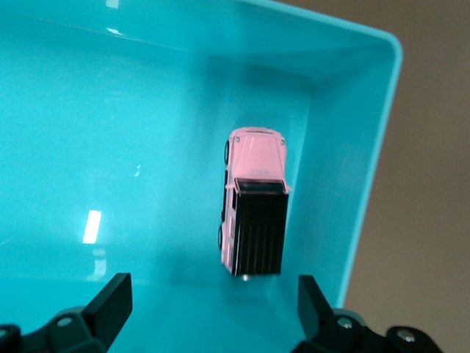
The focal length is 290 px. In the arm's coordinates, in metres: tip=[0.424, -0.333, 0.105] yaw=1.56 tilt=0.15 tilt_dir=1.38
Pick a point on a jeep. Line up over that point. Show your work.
Jeep: at (253, 202)
Spot straight below the gripper: (206, 222)
Gap right in the image ~ 0.037 m
Gap up in the image ~ 0.028 m
Image right, in the arm's axes = (cos(yaw), sin(yaw)) = (cos(1.56), sin(1.56)) = (0.011, 1.000)
Image up, in the arm's axes = (-sin(yaw), cos(yaw)) = (-1.000, 0.011)
Move = gap right * image right + gap up * image up = 0.037 * (0.011, 1.000) + 0.028 * (-1.000, 0.011) = (-0.028, 0.037) m
New position = tip + move = (0.424, -0.333) + (-0.028, 0.037) = (0.396, -0.296) m
Distance to move = sqrt((-0.028)**2 + 0.037**2) = 0.046 m
Lined up before moving (within 0.02 m)? 0.046 >= 0.02, so no
